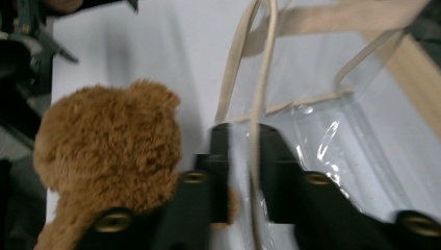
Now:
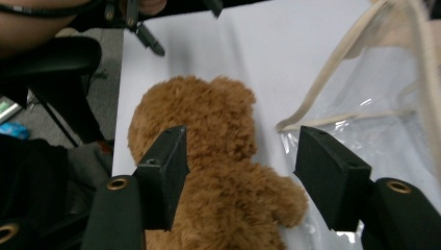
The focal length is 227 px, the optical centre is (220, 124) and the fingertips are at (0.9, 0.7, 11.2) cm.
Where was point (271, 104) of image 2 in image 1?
[212, 97]
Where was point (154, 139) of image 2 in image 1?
[53, 164]
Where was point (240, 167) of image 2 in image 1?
[151, 181]
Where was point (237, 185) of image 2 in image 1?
[141, 205]
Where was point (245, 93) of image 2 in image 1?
[164, 97]
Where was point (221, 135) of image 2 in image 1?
[125, 152]
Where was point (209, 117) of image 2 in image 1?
[110, 133]
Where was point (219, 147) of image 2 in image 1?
[126, 164]
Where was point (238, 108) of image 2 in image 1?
[150, 117]
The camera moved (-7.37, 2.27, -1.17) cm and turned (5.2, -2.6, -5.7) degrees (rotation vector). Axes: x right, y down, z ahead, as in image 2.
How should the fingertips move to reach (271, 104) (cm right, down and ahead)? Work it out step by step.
In image 1: (212, 97)
Lens distortion: small
Corrected for the turn = (212, 97) rotated by (-5.2, 2.6, 5.7) degrees = (224, 118)
Shift in x = 224 - 271 = -47 px
Pixels from centre = 224 - 220 = 4 px
Depth = (focal length * move right - pixels from centre * move ahead) / shift = (227 * (-7.37) - 4 * (-1.17)) / (-47) = (-1672.99 - (-4.68)) / (-47) = -1668.31 / (-47) = 35.5 cm
Right of the camera = (x - centre x) * depth / focal length = (271 - 220) * 35.5 / 227 = 8.0 cm
Down from the camera = (y - centre y) * depth / focal length = (104 - 124) * 35.5 / 227 = -3.1 cm
From the fingertips = (right, down, depth) - fingertips = (8.0, -3.1, 35.5) - (0.9, 0.7, 11.2) = (7.1, -3.8, 24.3) cm
Between the fingers? no
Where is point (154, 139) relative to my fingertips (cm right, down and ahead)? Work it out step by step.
In image 1: (53, 164)
Lens distortion: small
Corrected for the turn = (53, 164) rotated by (-5.2, 2.6, 5.7) degrees = (62, 168)
Shift in x = 62 - 154 = -92 px
Pixels from centre = 62 - 220 = -158 px
Depth = (focal length * move right - pixels from centre * move ahead) / shift = (227 * (-7.37) - (-158) * (-1.17)) / (-92) = (-1672.99 - 184.86) / (-92) = -1857.85 / (-92) = 20.2 cm
Right of the camera = (x - centre x) * depth / focal length = (154 - 220) * 20.2 / 227 = -5.9 cm
Down from the camera = (y - centre y) * depth / focal length = (139 - 124) * 20.2 / 227 = 1.3 cm
From the fingertips = (right, down, depth) - fingertips = (-5.9, 1.3, 20.2) - (0.9, 0.7, 11.2) = (-6.8, 0.6, 9.0) cm
Between the fingers? no
